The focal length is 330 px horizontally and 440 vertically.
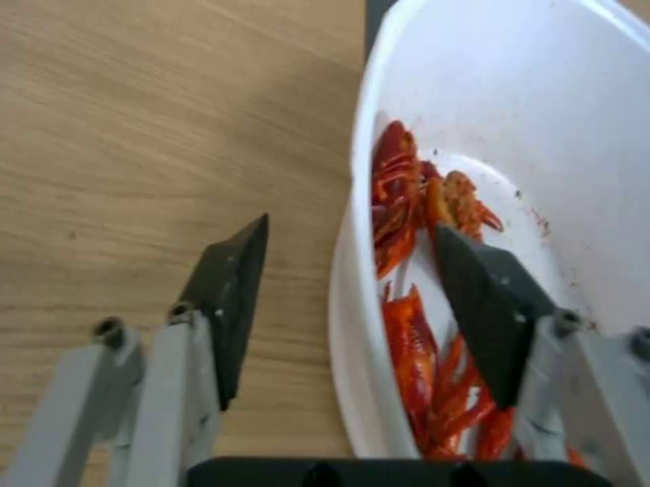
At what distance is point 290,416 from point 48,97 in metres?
0.178

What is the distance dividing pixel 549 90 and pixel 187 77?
0.211 metres

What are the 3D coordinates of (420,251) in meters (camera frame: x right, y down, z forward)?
(0.059, 0.003, 0.202)

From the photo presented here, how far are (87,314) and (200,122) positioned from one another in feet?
0.317

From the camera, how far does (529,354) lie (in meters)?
0.084

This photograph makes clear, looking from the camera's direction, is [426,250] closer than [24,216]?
No

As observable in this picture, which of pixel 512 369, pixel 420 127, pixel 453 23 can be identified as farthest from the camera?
pixel 420 127

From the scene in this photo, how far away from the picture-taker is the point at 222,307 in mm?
85

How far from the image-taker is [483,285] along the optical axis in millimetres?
98

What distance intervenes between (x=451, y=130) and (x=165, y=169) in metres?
0.170

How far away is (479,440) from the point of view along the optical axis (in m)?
0.177

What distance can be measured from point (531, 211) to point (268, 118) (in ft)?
0.580

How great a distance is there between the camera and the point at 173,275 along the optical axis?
0.537 feet

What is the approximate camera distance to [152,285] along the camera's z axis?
0.523 ft

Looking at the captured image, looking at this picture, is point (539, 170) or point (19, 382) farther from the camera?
point (539, 170)

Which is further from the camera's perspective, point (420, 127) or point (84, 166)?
point (420, 127)

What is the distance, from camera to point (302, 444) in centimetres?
15.7

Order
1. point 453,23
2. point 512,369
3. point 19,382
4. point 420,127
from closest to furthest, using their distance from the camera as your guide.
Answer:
point 512,369 → point 19,382 → point 453,23 → point 420,127

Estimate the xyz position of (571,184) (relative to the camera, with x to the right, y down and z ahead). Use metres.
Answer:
(0.150, -0.027, 0.197)

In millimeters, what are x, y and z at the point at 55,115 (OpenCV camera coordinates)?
(-141, -51, 171)

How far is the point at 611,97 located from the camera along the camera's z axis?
17.3cm

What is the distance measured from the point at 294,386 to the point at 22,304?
0.406 feet

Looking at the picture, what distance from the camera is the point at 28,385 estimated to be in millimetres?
135
